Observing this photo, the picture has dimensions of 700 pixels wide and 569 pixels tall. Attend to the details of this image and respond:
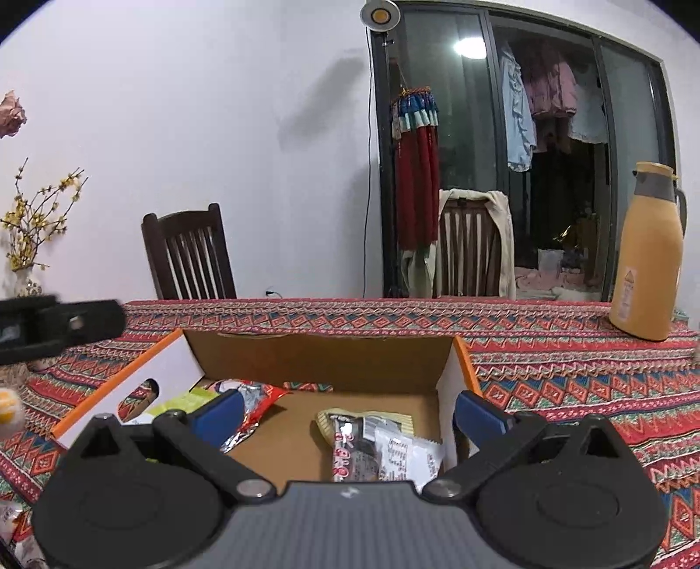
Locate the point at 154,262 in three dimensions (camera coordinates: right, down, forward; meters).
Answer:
(-0.595, -0.161, 0.846)

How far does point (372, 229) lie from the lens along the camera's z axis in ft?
6.121

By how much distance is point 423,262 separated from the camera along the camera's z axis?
4.948ft

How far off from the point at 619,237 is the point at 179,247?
102.07 inches

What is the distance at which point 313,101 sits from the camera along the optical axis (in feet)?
5.309

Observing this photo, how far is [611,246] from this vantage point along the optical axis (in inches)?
68.39

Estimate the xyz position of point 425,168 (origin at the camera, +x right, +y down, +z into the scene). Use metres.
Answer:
(0.332, -0.659, 1.324)

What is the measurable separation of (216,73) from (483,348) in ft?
4.736

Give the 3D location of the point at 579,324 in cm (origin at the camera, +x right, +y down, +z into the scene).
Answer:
(41.4, 1.5, 48.5)

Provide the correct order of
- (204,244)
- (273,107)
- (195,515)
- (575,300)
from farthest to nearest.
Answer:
(575,300) → (273,107) → (204,244) → (195,515)

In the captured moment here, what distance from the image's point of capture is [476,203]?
1.455 m

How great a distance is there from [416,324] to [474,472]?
47.5 centimetres

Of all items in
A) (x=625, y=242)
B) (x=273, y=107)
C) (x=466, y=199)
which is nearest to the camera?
(x=625, y=242)

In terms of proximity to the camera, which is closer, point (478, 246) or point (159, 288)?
point (159, 288)

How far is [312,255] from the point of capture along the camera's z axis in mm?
1938

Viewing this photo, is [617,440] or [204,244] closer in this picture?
[617,440]

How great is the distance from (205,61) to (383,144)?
973 millimetres

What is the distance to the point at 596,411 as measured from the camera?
0.903ft

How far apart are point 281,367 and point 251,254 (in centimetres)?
128.2

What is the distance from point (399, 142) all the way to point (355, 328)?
116.4cm

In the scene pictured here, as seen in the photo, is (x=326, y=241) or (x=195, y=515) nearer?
(x=195, y=515)

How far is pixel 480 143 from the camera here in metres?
1.693

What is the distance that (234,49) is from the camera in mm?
1087
